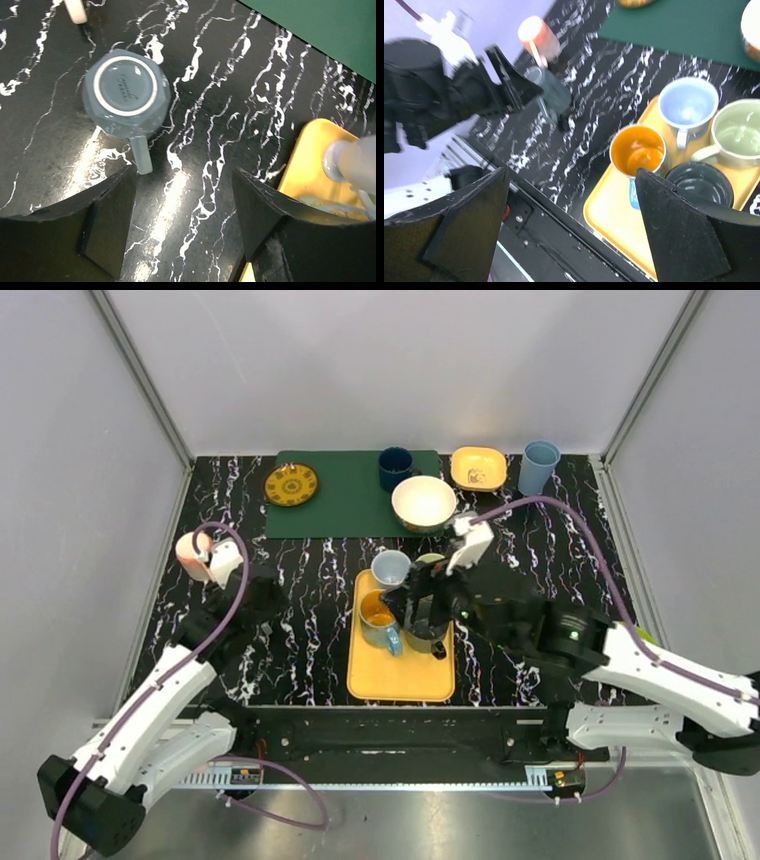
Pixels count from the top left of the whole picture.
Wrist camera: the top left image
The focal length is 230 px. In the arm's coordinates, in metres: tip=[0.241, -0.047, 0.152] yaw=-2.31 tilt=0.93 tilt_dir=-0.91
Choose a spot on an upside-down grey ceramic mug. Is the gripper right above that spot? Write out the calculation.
Upside-down grey ceramic mug: at (126, 91)
Where the gripper would land: (162, 163)
Error right in the picture: about -0.040 m
Error up in the picture: about 0.060 m
Picture right, in the arm's axes = (cos(yaw), sin(yaw)) = (cos(-2.31), sin(-2.31)) = (-0.674, -0.739)
Picture up, in the arm's axes = (-sin(yaw), cos(yaw)) = (0.739, -0.674)
Move = error right * picture right + error up * picture up = -0.040 * (-0.674, -0.739) + 0.060 * (0.739, -0.674) = (0.071, -0.011) m
New position = tip + move = (0.241, -0.047) + (0.071, -0.011) = (0.312, -0.058) m
Length of the move = sqrt(0.071^2 + (-0.011)^2) = 0.072 m
Lined up (within 0.02 m)? 0.072 >= 0.02, so no
